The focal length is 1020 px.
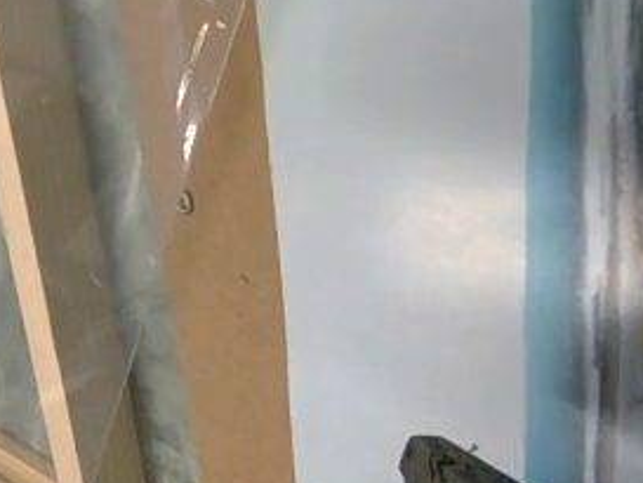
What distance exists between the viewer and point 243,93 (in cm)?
19.6

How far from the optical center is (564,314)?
16.2 cm

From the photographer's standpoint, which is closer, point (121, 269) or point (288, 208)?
point (288, 208)

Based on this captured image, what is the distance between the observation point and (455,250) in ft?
0.57

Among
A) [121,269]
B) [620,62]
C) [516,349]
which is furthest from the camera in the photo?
[121,269]

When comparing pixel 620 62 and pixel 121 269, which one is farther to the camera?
pixel 121 269

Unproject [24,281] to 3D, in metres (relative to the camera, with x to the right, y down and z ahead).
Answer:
(-0.076, 0.010, 0.255)

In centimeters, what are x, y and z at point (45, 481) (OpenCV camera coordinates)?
(-8.9, 7.8, 31.9)

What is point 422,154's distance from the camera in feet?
0.56

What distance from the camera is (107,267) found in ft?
0.85

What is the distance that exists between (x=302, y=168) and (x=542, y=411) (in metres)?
0.06

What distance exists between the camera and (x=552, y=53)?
15.2 centimetres

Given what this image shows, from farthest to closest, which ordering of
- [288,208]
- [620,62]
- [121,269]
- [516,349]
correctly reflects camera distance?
[121,269], [288,208], [516,349], [620,62]

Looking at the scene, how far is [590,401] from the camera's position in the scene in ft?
0.54

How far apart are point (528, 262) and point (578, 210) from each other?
1.2 centimetres

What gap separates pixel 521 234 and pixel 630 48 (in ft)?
0.10

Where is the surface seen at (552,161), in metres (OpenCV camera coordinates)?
(0.032, -0.011, 0.156)

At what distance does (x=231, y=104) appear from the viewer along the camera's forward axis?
19.8 centimetres

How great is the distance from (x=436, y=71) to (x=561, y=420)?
5.8 cm

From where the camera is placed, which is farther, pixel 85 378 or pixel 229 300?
pixel 85 378

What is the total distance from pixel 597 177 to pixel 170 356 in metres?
0.13

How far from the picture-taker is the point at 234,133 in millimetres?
200

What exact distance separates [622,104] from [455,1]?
29mm
